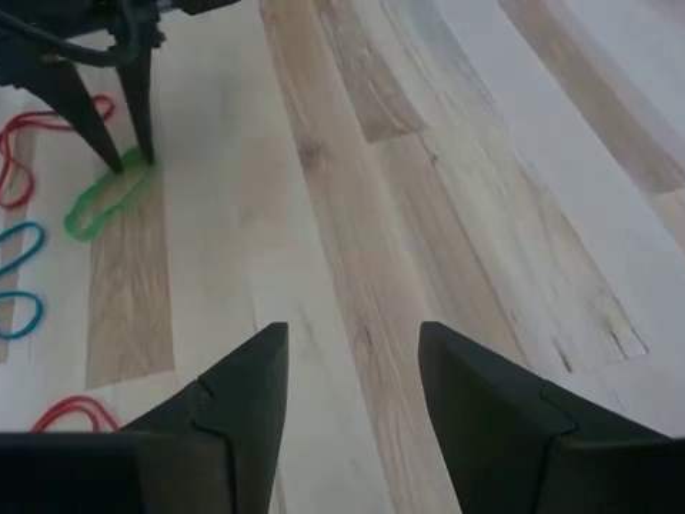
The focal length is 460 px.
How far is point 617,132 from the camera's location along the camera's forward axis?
11.25 inches

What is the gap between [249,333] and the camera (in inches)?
9.17

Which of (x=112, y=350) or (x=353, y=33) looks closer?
(x=112, y=350)

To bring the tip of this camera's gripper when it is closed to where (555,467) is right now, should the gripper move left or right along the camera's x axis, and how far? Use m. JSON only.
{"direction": "right", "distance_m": 0.024}

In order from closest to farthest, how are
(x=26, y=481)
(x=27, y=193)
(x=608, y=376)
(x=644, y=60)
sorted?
1. (x=26, y=481)
2. (x=608, y=376)
3. (x=27, y=193)
4. (x=644, y=60)

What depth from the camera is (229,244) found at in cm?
26.1

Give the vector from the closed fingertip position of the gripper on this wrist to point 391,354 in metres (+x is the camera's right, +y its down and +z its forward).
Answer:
(0.020, 0.028, 0.114)

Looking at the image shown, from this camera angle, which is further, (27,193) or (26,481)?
(27,193)

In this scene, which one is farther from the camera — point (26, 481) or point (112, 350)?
point (112, 350)

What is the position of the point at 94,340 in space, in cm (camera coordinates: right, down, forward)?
(-13.1, 4.4, 23.5)

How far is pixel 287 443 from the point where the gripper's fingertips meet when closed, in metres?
0.119

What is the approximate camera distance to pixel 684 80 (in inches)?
11.96

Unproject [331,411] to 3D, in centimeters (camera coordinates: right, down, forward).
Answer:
(-0.5, 7.1, 21.2)

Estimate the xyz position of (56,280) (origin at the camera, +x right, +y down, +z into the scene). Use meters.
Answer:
(-0.165, 0.014, 0.254)

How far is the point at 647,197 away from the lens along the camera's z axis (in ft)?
0.857

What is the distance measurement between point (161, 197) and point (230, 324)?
101mm

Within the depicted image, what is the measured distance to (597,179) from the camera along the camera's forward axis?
0.883 feet

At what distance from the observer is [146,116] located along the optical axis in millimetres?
269

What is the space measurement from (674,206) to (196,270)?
26.1cm

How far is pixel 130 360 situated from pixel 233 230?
0.294 feet

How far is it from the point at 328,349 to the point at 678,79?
280mm

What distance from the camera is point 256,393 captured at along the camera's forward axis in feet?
0.229

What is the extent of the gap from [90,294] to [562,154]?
0.929 feet

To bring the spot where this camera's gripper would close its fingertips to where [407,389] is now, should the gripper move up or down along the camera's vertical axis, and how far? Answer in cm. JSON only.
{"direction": "down", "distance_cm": 4.2}

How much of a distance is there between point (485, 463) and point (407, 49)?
319 mm

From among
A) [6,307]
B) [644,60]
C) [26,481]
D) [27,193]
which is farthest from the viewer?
[644,60]

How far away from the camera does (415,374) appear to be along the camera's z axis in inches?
8.61
